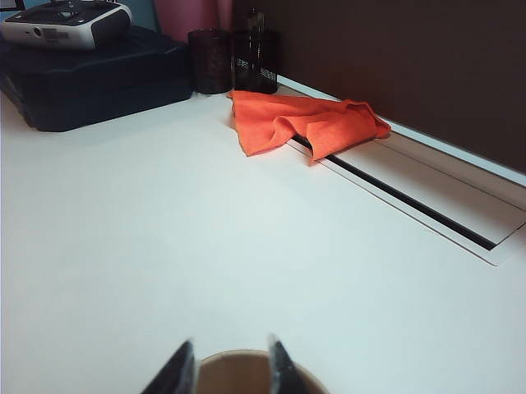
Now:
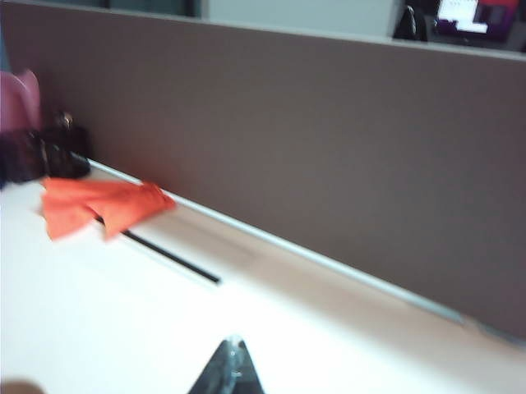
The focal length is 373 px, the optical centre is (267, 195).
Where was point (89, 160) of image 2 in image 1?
[278, 77]
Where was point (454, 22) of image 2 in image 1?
out of view
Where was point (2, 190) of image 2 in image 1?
[188, 97]
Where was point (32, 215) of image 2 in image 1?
[222, 126]
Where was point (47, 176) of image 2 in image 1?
[233, 90]
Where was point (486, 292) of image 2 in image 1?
out of view
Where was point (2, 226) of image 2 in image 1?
[192, 135]
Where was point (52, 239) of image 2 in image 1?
[246, 155]
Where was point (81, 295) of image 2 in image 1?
[292, 228]
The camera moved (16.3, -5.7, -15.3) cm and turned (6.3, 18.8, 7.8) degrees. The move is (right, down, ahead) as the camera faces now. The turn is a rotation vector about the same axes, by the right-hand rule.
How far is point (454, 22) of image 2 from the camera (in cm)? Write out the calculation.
Match in image 1: out of view, so can't triangulate
Depth ~ 165.4 cm
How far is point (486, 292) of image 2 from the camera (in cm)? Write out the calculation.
Match in image 1: out of view, so can't triangulate
Depth ~ 45.3 cm
